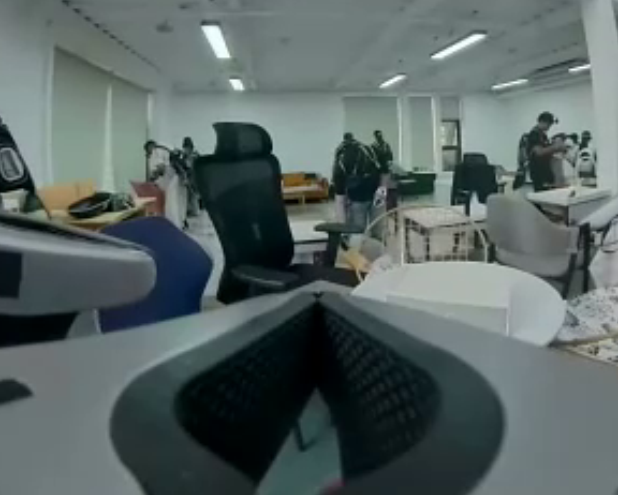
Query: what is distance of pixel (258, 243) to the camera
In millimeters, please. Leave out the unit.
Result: 1444
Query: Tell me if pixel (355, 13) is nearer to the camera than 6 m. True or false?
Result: true
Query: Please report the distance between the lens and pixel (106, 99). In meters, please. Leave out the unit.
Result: 3.952
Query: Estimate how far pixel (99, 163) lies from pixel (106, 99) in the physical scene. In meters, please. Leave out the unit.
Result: 0.949
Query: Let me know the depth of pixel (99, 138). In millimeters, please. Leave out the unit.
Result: 4019
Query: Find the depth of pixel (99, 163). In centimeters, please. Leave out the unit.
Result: 413.3
